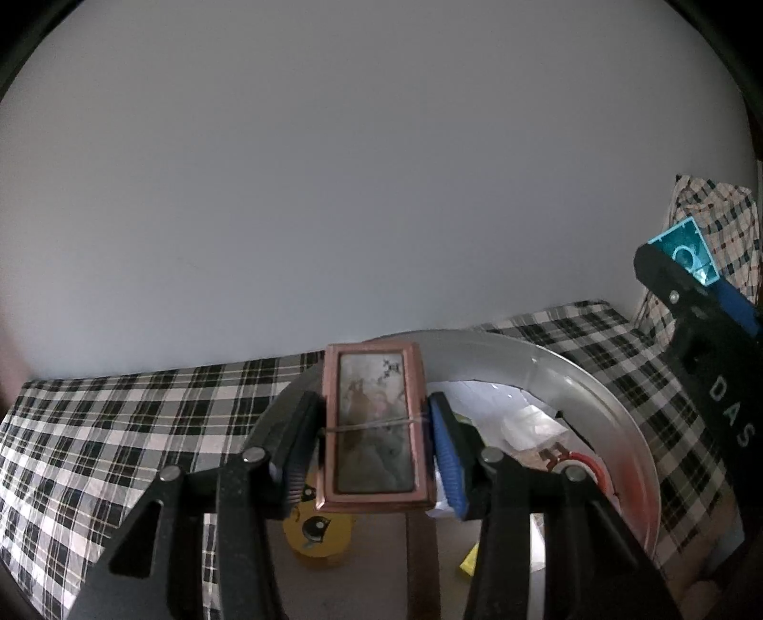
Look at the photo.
* **the copper-rimmed rectangular case at (377,466) width across:** 37 mm
* **the black-and-white checked cloth at (165,412) z distance from camera:** 245 mm
* **the copper-rimmed rectangular case at (377,466) depth from viewpoint:** 91 mm
